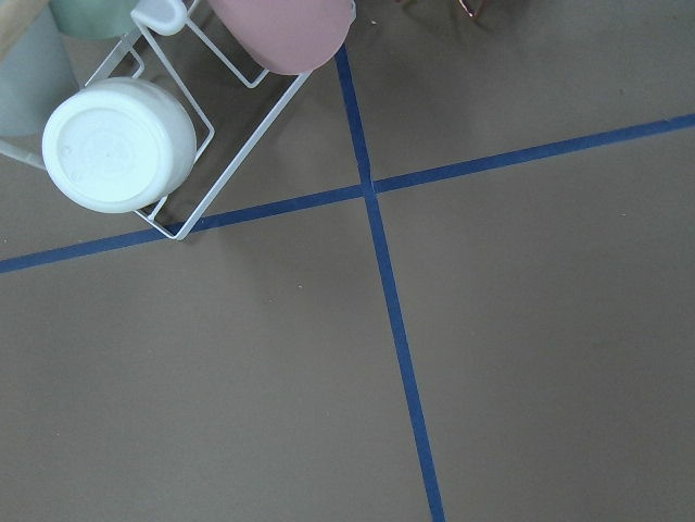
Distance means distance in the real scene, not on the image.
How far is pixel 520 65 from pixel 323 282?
225 mm

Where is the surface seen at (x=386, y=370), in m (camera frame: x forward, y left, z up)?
(0.384, -0.029, -0.081)

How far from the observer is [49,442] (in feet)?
1.28

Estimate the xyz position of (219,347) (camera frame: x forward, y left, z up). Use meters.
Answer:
(0.389, 0.099, -0.064)

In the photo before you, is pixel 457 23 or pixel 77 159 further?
pixel 457 23

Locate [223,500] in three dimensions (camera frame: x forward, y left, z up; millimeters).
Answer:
(386, 95, -181)

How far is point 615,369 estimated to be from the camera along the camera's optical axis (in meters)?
0.38

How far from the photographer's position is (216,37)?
1.284 ft

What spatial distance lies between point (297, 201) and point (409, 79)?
12.8 centimetres

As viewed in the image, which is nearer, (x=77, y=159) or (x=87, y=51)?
(x=77, y=159)

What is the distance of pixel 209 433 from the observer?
0.39 metres

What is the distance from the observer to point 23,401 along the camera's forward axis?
15.47 inches

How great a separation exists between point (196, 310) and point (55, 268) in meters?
0.12

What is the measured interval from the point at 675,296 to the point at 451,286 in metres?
0.17

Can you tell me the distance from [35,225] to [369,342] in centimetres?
27.7

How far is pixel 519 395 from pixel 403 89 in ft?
0.82

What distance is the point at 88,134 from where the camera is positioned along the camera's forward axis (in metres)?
0.23

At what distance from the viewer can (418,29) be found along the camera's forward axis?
39.0 cm

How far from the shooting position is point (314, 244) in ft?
1.27

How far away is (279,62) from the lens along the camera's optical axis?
1.053 feet
